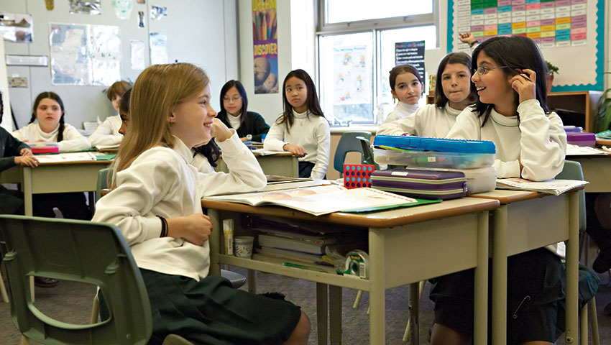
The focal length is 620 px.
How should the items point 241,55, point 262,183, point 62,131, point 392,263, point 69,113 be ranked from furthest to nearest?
point 241,55
point 69,113
point 62,131
point 262,183
point 392,263

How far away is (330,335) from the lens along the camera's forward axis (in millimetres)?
2002

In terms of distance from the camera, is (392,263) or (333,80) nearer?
(392,263)

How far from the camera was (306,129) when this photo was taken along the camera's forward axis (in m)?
4.27

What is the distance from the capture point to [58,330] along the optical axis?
1.25 metres

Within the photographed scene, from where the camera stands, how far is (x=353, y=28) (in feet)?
20.2

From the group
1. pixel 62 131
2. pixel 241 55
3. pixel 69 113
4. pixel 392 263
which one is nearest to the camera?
pixel 392 263

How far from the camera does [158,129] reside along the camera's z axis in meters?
1.51

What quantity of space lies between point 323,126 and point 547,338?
2.73 metres

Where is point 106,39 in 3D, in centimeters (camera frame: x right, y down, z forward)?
(-184, -123, 570)

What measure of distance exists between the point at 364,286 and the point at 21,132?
4.06 meters

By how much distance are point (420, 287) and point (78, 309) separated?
64.6 inches

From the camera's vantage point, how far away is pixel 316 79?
645cm

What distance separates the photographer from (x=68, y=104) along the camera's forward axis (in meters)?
5.48

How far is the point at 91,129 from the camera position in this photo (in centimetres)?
552

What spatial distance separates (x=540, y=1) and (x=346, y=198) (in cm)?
396

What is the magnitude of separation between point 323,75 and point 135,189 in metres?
5.26

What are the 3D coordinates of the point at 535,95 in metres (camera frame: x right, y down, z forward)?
(0.69, -0.23, 1.86)

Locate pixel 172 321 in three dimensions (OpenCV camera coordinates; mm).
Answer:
(-277, 309, 1280)

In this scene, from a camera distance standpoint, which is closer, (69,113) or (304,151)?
(304,151)

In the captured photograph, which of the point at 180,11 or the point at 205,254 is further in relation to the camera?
the point at 180,11

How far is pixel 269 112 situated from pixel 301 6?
43.9 inches

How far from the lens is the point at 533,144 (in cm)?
176
